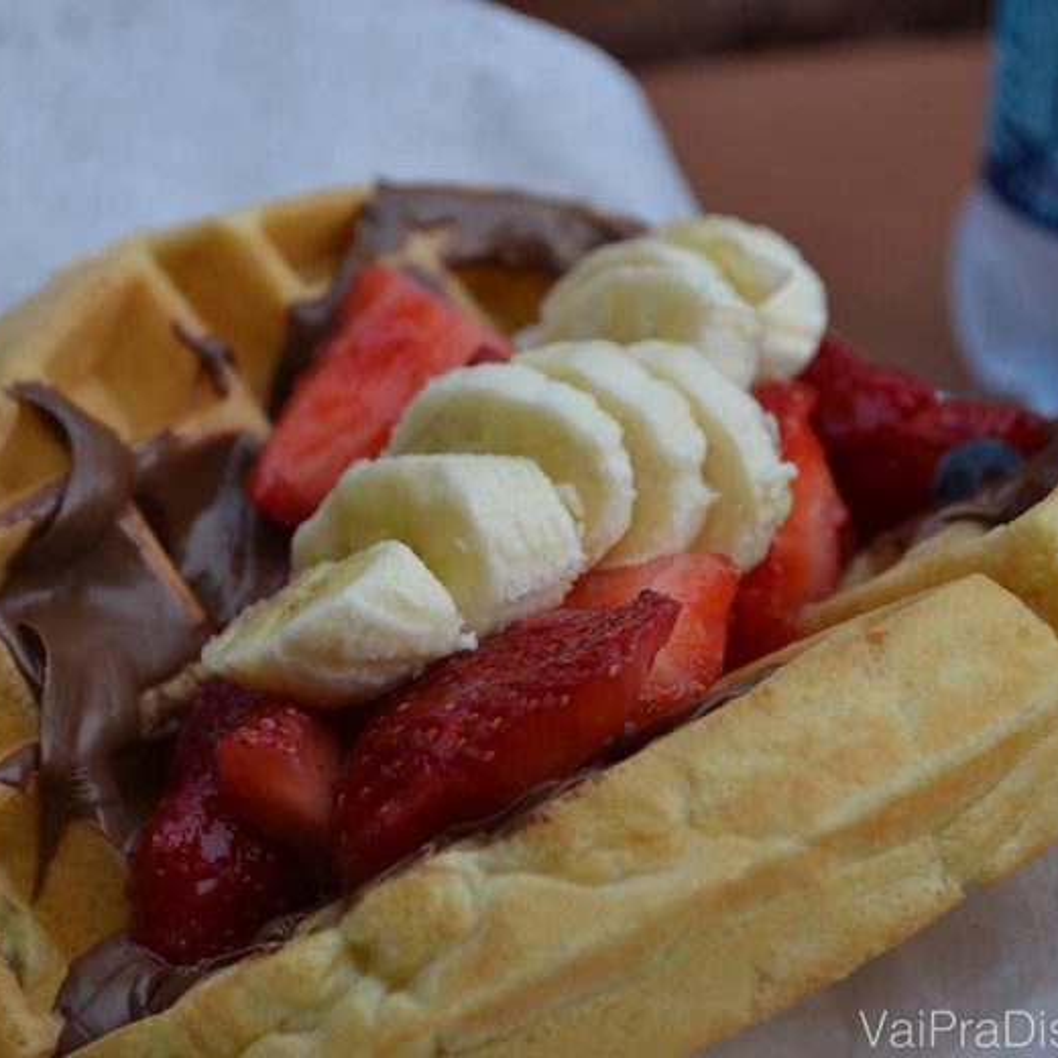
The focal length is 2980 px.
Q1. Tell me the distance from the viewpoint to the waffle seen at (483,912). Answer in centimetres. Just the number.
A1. 32.0

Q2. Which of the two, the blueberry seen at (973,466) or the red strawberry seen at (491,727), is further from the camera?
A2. blueberry

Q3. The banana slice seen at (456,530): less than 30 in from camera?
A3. Yep

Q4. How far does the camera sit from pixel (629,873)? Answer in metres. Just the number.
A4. 0.322

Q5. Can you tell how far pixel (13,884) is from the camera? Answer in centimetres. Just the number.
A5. 36.1

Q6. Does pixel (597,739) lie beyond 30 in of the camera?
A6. Nope

